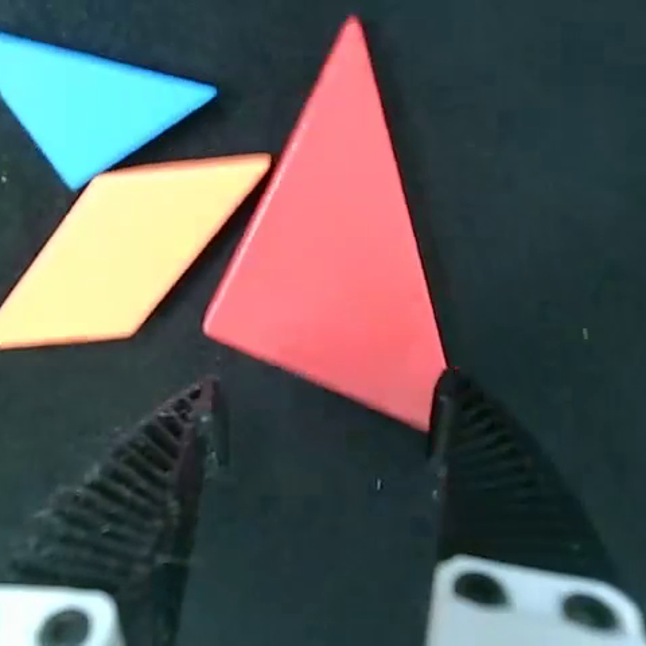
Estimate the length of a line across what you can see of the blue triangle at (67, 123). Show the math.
True size ≈ 2.3 cm
Edges: (55, 170), (85, 54)
Size in pixels = √((85 - 55)² + (170 - 54)²) = 120 px
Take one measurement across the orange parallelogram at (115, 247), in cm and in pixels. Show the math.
True size ≈ 2.7 cm
Edges: (70, 209), (168, 291)
Size in pixels = √((168 - 70)² + (291 - 209)²) = 128 px
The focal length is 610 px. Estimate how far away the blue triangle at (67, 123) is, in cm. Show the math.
Depth = focal length · true size / size in pixels = 610 · 2.3 / 120 = 11.7 cm
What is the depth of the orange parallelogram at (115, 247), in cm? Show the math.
Depth = focal length · true size / size in pixels = 610 · 2.7 / 128 = 12.9 cm
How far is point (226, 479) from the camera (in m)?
0.166
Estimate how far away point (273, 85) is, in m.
0.125
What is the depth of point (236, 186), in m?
0.128
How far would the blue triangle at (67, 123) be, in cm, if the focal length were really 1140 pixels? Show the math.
Depth = focal length · true size / size in pixels = 1140 · 2.3 / 120 = 21.9 cm
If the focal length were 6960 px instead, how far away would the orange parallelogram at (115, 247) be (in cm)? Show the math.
Depth = focal length · true size / size in pixels = 6960 · 2.7 / 128 = 146.8 cm
